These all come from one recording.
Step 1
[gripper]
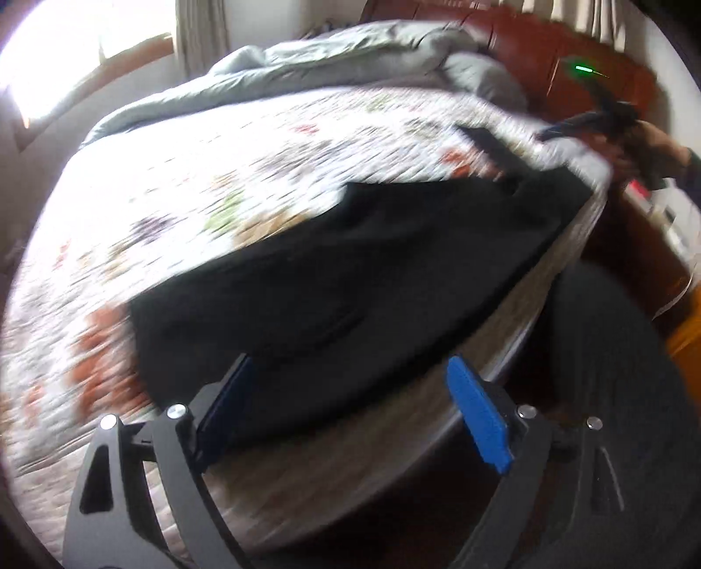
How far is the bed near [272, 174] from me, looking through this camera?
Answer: Approx. 0.39 m.
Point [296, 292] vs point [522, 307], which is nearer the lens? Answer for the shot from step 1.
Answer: Point [296, 292].
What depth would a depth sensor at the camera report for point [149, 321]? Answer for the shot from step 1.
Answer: Approx. 0.19 m.
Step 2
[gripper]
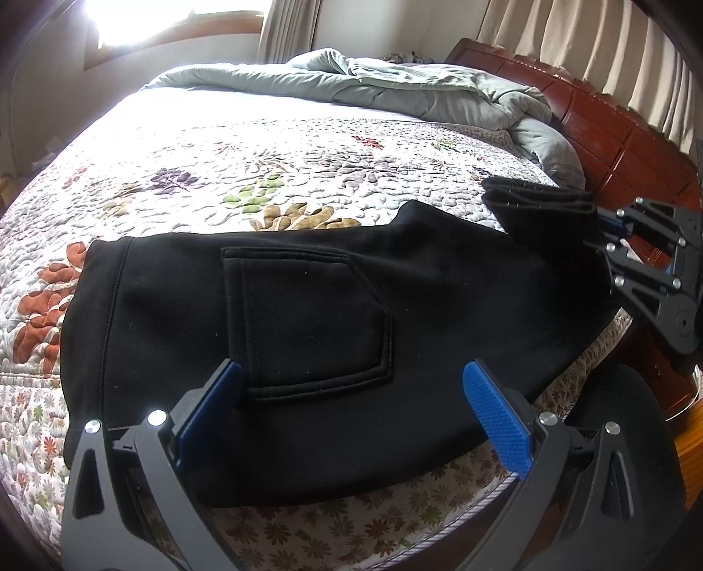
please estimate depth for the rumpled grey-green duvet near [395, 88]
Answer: Approx. 0.78 m.
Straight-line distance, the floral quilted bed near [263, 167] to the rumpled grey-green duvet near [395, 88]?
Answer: Approx. 0.77 m.
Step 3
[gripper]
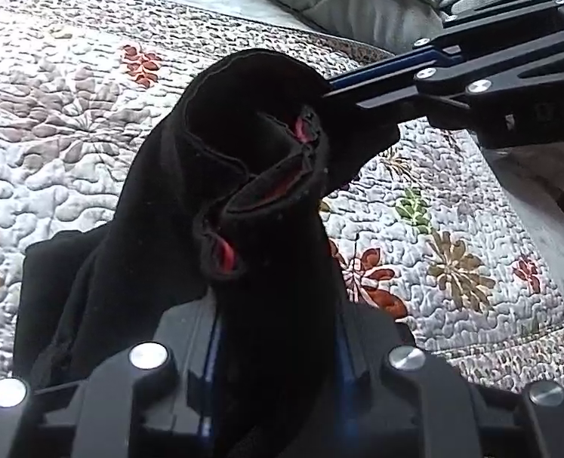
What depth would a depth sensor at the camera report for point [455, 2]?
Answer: Approx. 0.96 m.
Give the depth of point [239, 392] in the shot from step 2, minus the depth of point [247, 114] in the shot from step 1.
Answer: -0.56 m.
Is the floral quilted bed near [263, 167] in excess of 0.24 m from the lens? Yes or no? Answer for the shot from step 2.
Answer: Yes.
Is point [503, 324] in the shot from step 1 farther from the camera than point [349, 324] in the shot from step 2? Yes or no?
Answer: Yes.
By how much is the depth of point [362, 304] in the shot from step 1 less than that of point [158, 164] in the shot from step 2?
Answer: 0.07 m.
